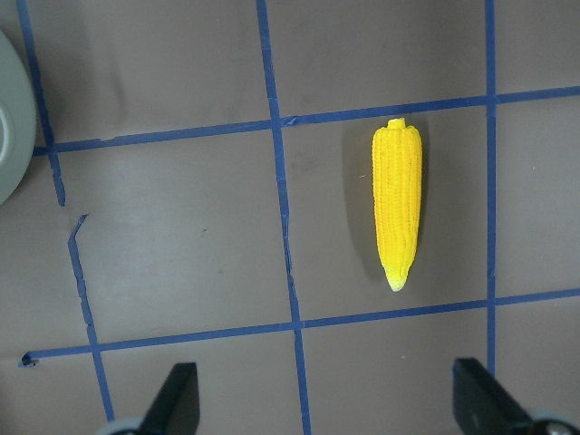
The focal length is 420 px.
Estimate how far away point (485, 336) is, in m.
0.52
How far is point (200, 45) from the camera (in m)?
0.43
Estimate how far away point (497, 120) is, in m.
0.46
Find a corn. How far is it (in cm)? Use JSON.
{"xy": [395, 140], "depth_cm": 42.1}
